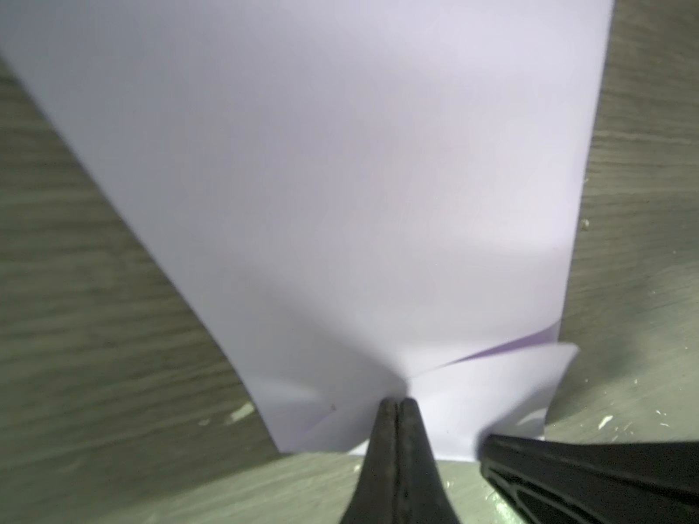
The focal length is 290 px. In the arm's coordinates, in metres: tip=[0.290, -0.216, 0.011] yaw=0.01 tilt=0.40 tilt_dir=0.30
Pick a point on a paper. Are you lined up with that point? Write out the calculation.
Paper: at (336, 157)
Going straight down, the gripper lands at: (387, 411)
Gap right in the picture ≈ -0.013 m
Gap up in the picture ≈ 0.076 m
Picture right, in the arm's axes = (cos(yaw), sin(yaw)) = (cos(0.01), sin(0.01)) = (1.000, 0.010)
Picture up, in the arm's axes = (-sin(yaw), cos(yaw)) = (-0.010, 1.000)
Move = gap right · picture right + gap up · picture up = -0.013 · (1.000, 0.010) + 0.076 · (-0.010, 1.000) = (-0.014, 0.076) m
New position = tip + move = (0.290, -0.216) + (-0.014, 0.076) = (0.276, -0.140) m
Length of the move = √((-0.014)² + 0.076²) = 0.077 m
Lined up (within 0.02 m)? 0.077 ≥ 0.02, so no
